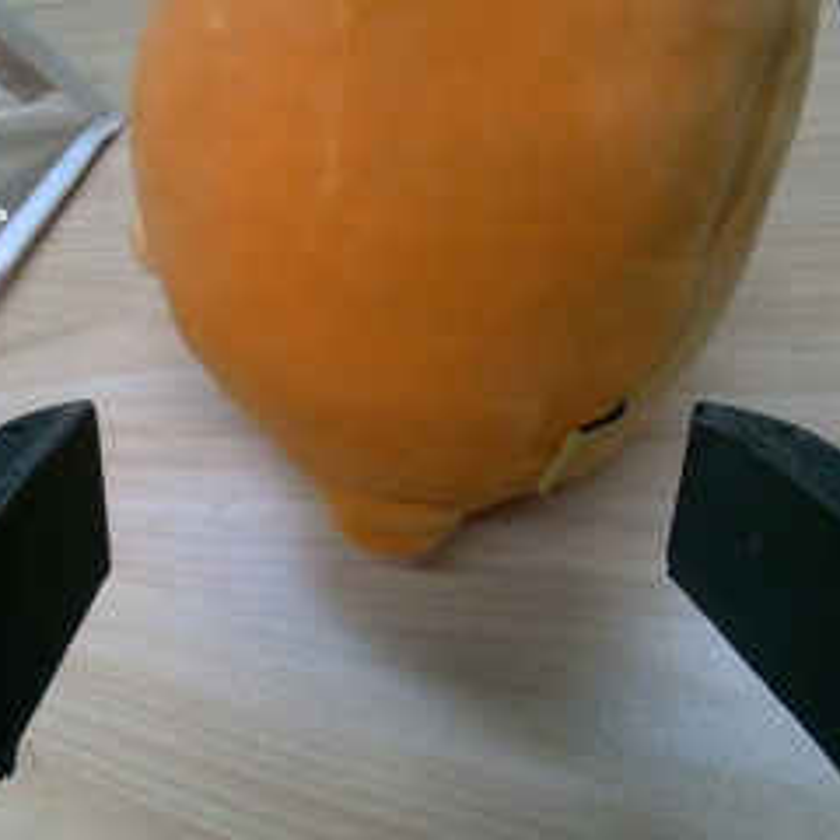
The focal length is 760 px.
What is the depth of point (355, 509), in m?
0.143
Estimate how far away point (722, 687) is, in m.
0.136
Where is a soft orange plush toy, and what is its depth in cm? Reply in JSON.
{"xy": [456, 180], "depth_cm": 10.5}
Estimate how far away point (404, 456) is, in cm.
12.8
